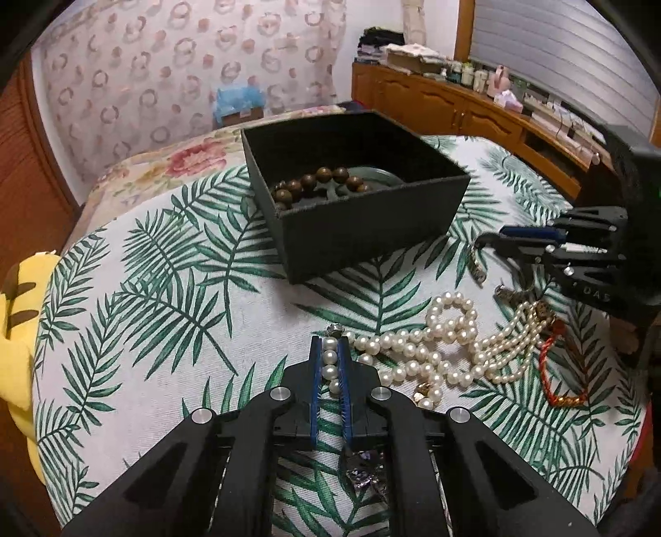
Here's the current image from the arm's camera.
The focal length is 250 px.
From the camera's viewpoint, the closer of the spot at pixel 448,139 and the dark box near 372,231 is the dark box near 372,231.
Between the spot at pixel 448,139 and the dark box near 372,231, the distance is 11in.
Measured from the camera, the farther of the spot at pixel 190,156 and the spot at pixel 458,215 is the spot at pixel 190,156.
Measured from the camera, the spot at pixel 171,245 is 7in away.
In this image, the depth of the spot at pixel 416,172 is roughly 7in.
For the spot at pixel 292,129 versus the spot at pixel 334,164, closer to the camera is the spot at pixel 292,129.
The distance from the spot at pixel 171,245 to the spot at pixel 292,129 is 5in.
